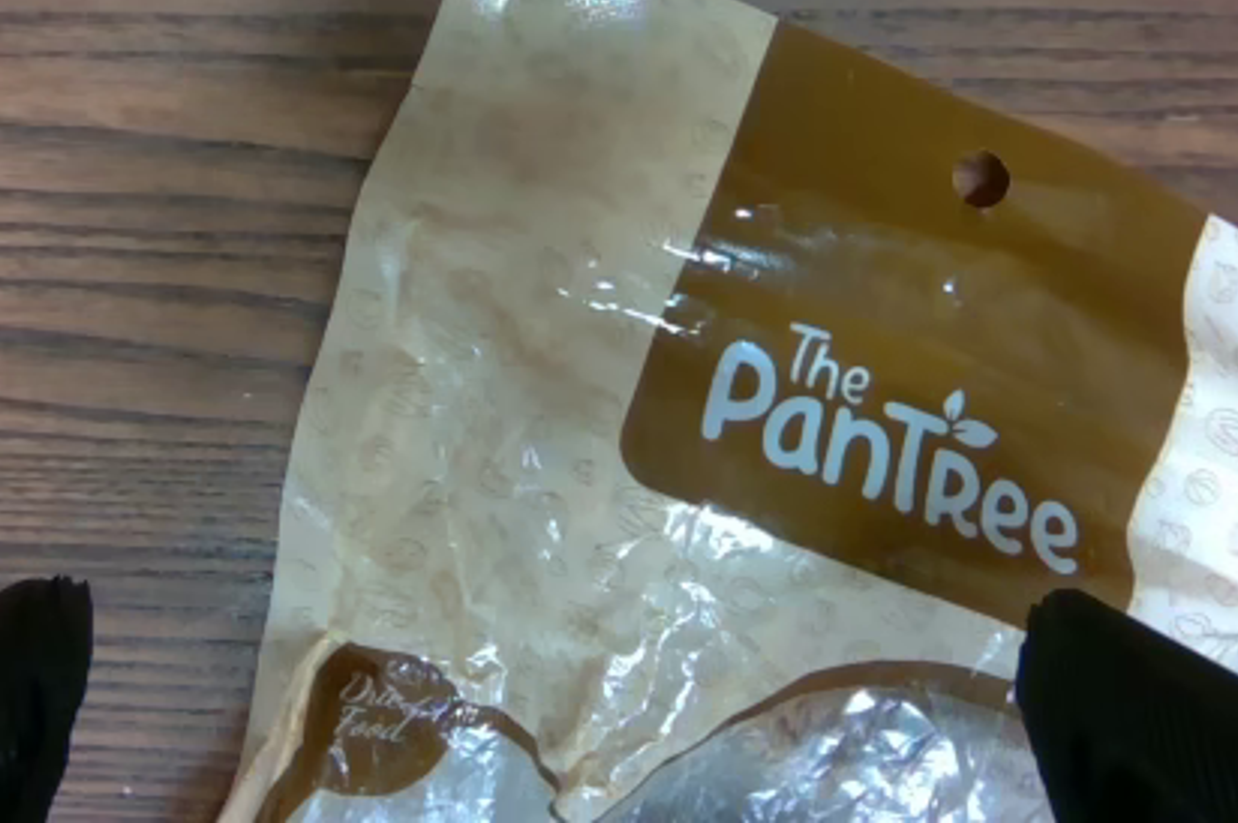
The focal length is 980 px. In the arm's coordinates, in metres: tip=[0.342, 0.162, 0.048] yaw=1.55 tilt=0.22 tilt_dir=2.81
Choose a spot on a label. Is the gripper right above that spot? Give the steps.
Label: at (917, 361)
Going straight down, the gripper lands at: (543, 495)
Gap right in the picture ≈ 0.050 m
Gap up in the picture ≈ 0.016 m
Picture right, in the arm's axes = (cos(yaw), sin(yaw)) = (cos(1.55), sin(1.55)) = (0.021, 1.000)
Picture up, in the arm's axes = (-sin(yaw), cos(yaw)) = (-1.000, 0.021)
Move = gap right × picture right + gap up × picture up = 0.050 × (0.021, 1.000) + 0.016 × (-1.000, 0.021) = (-0.015, 0.050) m
Goal = tip + move = (0.342, 0.162) + (-0.015, 0.050) = (0.327, 0.212) m
Distance to move = √((-0.015)² + 0.050²) = 0.052 m
Lined up (within 0.02 m)? 0.052 ≥ 0.02, so no
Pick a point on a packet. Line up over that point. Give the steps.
Packet: at (752, 406)
Going straight down, the gripper lands at: (543, 495)
Gap right in the picture ≈ 0.027 m
Gap up in the picture ≈ 0.011 m
Picture right, in the arm's axes = (cos(yaw), sin(yaw)) = (cos(1.55), sin(1.55)) = (0.021, 1.000)
Picture up, in the arm's axes = (-sin(yaw), cos(yaw)) = (-1.000, 0.021)
Move = gap right × picture right + gap up × picture up = 0.027 × (0.021, 1.000) + 0.011 × (-1.000, 0.021) = (-0.010, 0.027) m
Goal = tip + move = (0.342, 0.162) + (-0.010, 0.027) = (0.332, 0.189) m
Distance to move = √((-0.010)² + 0.027²) = 0.029 m
Lined up before the move (within 0.02 m)? 0.029 ≥ 0.02, so no
